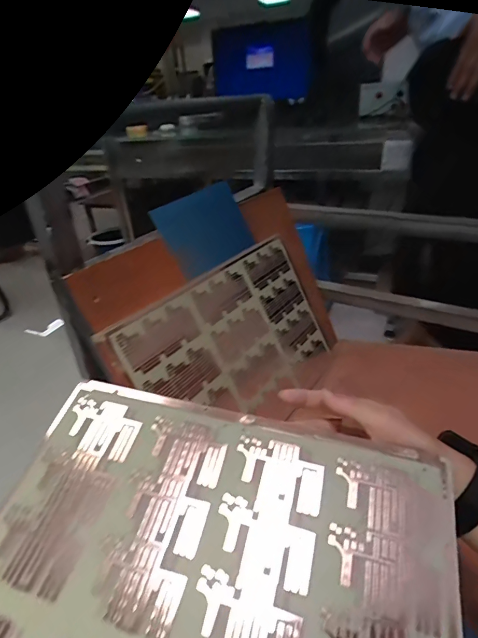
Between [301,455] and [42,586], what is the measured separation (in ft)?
0.69

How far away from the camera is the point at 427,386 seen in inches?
35.97

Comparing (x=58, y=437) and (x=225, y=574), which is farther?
(x=58, y=437)

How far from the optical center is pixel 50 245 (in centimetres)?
51.5

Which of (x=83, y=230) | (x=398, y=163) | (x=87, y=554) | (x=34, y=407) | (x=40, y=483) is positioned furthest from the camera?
(x=83, y=230)

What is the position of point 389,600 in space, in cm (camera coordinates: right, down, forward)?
(9.9, 18.4, 24.8)

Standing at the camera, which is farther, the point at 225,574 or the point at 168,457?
the point at 168,457

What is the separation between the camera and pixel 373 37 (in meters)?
0.86

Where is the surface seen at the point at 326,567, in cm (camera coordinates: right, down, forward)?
(6.1, 17.3, 26.4)

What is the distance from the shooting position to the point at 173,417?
351 mm

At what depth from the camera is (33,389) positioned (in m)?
2.36

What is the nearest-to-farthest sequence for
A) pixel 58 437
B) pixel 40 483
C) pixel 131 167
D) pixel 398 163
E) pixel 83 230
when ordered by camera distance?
pixel 40 483 < pixel 58 437 < pixel 398 163 < pixel 131 167 < pixel 83 230

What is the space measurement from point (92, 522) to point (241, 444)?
0.426 ft

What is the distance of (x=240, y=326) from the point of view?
75.3 centimetres

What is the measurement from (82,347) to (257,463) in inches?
15.78

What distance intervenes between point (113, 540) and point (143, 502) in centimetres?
3.2

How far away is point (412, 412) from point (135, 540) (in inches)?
31.96

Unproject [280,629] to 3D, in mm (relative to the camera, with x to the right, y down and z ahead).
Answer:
(26, 199, 242)

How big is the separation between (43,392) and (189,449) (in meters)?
2.39

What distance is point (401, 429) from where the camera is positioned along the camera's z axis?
1.019 ft

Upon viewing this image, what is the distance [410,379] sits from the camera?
0.93 meters

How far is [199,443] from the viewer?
1.087 ft

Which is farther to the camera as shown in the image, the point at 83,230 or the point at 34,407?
the point at 83,230
